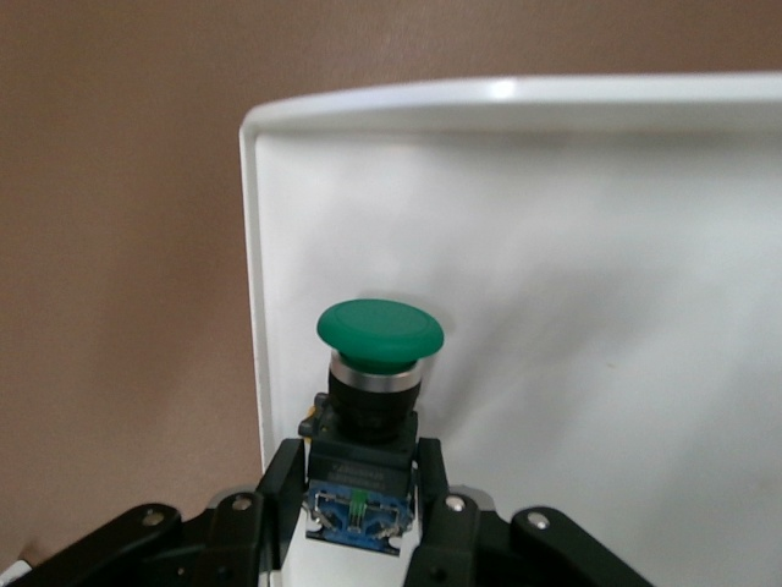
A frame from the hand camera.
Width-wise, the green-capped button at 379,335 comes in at 3.8 centimeters.
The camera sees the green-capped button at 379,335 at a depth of 13.7 centimeters.
